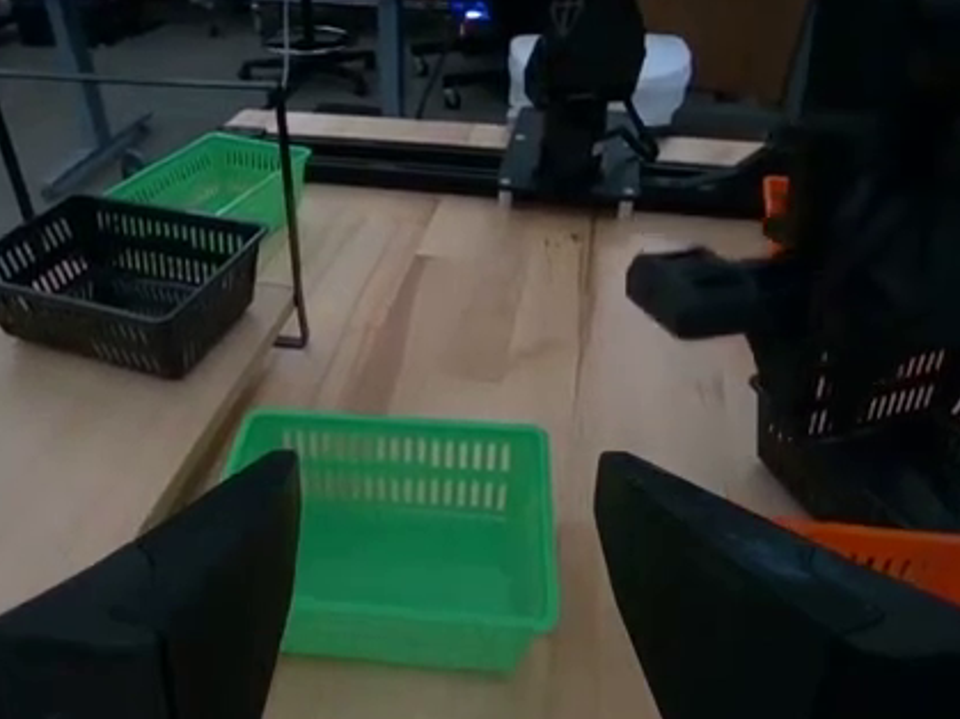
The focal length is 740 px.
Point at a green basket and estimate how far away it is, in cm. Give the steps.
Location: (425, 564)
Endpoints: (385, 662), (400, 420)
Size in the image = √((400 − 385)² + (662 − 420)²) = 242 px
True size ≈ 11.4 cm
Distance from the camera = focal length × true size ÷ size in the image = 740 × 11.4 ÷ 242 = 34.9 cm
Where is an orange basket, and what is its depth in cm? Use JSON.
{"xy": [949, 564], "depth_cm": 30.6}
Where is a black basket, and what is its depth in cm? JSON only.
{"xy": [115, 282], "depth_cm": 50.4}
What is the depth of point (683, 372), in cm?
48.8
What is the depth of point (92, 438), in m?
0.386
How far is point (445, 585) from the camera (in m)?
0.361
